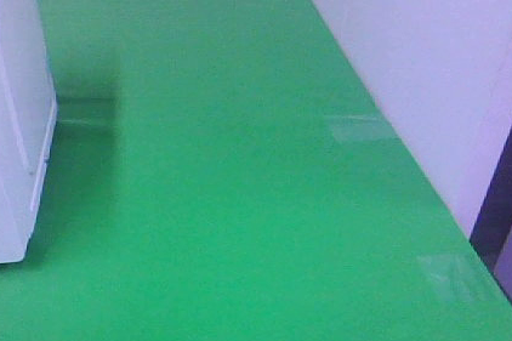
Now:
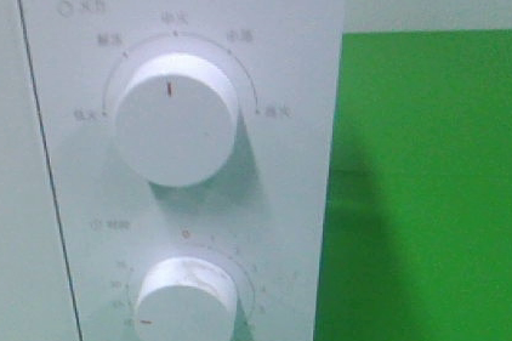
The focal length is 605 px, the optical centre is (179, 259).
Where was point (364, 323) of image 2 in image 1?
[82, 194]
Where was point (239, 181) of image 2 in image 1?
out of view
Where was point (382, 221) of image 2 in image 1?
[112, 132]
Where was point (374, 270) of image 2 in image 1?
[98, 163]
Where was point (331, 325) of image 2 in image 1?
[63, 197]
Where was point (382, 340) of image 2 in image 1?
[90, 202]
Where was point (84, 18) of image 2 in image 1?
out of view
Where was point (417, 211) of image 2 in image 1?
[136, 123]
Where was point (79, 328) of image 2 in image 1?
out of view
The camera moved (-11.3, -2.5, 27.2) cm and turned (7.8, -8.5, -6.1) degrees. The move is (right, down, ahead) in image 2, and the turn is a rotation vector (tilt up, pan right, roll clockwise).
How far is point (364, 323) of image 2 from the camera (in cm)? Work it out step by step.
Same point in image 1: (82, 194)
Lens distortion: small
Without the rotation = (82, 194) rotated by (-7.8, 8.5, 6.1) degrees = (176, 272)
Shift in x = 176 - 364 = -188 px
Pixels from centre = 176 - 179 = -3 px
Depth = (focal length × move right - pixels from centre × move ahead) / shift = (605 × (-11.3) - (-3) × 27.2) / (-188) = (-6836.5 - (-81.6)) / (-188) = -6754.9 / (-188) = 35.9 cm
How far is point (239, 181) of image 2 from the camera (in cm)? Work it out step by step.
Same point in image 1: out of view, so can't triangulate
Depth ≈ 20.0 cm
